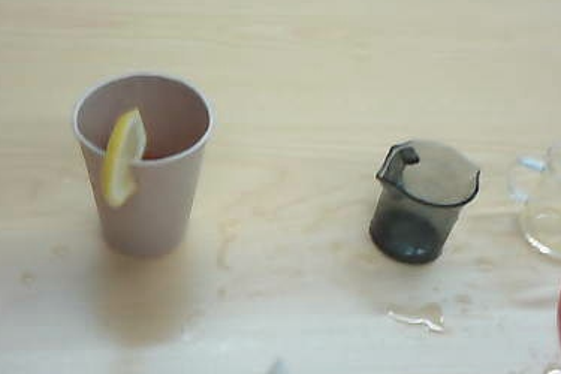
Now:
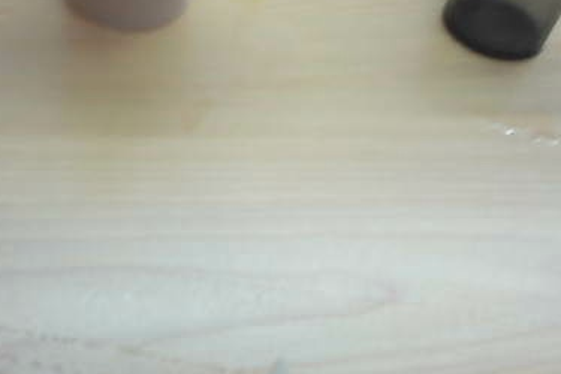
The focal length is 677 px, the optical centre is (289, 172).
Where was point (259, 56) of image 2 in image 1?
[236, 272]
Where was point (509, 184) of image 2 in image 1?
[405, 370]
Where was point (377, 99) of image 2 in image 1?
[317, 303]
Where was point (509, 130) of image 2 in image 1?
[410, 324]
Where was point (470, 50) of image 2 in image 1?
[387, 256]
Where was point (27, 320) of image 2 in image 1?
out of view
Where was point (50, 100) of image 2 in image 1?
[93, 320]
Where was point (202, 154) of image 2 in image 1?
[194, 357]
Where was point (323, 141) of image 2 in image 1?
[277, 341]
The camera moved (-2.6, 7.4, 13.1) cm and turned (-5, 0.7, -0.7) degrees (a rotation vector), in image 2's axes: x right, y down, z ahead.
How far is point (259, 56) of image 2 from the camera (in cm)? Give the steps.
Same point in image 1: (236, 272)
Lens distortion: small
Without the rotation = (236, 272) rotated by (5, -0.7, 0.7) degrees = (227, 212)
Parallax in y = 212 - 56 = 156 px
Pixels from centre = 212 - 172 = 40 px
Depth = (focal length × move down - pixels from centre × move ahead) / parallax = (677 × 7.4 - 40 × 13.1) / 156 = (5009.8 - 524) / 156 = 4485.8 / 156 = 28.8 cm
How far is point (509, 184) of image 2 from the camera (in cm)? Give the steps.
Same point in image 1: (405, 370)
Lens distortion: small
Without the rotation = (405, 370) rotated by (5, -0.7, 0.7) degrees = (392, 308)
Parallax in y = 308 - 184 = 124 px
Pixels from centre = 308 - 172 = 136 px
Depth = (focal length × move down - pixels from centre × move ahead) / parallax = (677 × 7.4 - 136 × 13.1) / 124 = (5009.8 - 1781.6) / 124 = 3228.2 / 124 = 26.0 cm
